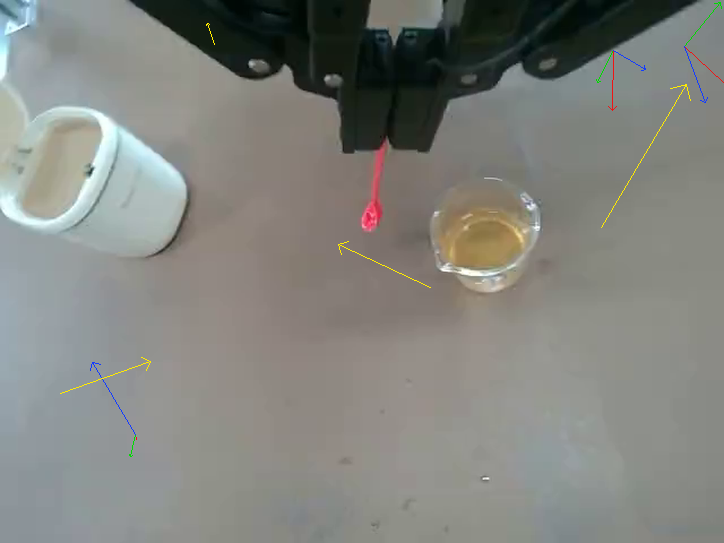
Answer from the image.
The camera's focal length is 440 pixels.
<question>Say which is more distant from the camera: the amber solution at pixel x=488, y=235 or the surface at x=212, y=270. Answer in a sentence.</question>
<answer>The surface at x=212, y=270 is more distant.</answer>
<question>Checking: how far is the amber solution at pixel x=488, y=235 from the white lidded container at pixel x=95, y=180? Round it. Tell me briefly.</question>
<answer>0.37 m</answer>
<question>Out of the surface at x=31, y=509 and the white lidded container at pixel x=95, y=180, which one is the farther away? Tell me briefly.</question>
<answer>The surface at x=31, y=509.</answer>
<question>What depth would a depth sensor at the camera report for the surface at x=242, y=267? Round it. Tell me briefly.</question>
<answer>Roughly 0.49 m.</answer>
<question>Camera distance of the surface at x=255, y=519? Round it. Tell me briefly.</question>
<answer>Approximately 0.42 m.</answer>
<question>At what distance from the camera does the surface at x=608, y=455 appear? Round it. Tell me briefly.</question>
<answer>0.35 m or so.</answer>
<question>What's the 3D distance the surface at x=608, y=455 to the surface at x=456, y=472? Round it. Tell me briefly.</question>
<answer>Straight line: 0.12 m.</answer>
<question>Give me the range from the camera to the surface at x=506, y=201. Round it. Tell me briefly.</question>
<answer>Around 0.36 m.</answer>
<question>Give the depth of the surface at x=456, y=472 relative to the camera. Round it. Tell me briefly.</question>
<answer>Depth: 0.38 m.</answer>
